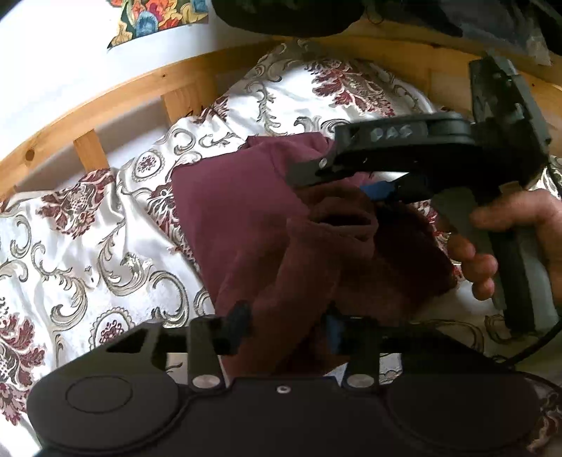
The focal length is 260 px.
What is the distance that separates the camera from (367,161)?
138mm

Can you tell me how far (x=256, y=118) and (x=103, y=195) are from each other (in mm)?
280

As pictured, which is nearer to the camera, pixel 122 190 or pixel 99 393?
pixel 99 393

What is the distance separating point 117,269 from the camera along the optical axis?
268 millimetres

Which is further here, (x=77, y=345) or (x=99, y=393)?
(x=77, y=345)

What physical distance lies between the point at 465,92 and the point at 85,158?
71.9 centimetres

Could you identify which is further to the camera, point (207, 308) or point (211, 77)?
point (211, 77)

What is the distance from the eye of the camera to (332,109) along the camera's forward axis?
35.9 cm

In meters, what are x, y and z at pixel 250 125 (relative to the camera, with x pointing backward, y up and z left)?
(-0.391, 0.189, 0.054)

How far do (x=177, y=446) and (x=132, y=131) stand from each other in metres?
0.534

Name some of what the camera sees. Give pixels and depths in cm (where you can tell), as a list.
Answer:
- wooden bed rail (123, 102): 35.6 cm
- small maroon garment (239, 207)

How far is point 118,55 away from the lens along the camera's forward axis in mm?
342

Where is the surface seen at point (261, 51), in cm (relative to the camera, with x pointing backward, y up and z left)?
(-48.8, 44.1, 5.3)

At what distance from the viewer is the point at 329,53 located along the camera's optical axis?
1.342 feet

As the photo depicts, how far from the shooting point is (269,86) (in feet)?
1.334

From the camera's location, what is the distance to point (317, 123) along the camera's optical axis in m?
0.368

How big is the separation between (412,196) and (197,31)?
568 millimetres

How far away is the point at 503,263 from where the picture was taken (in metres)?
0.126
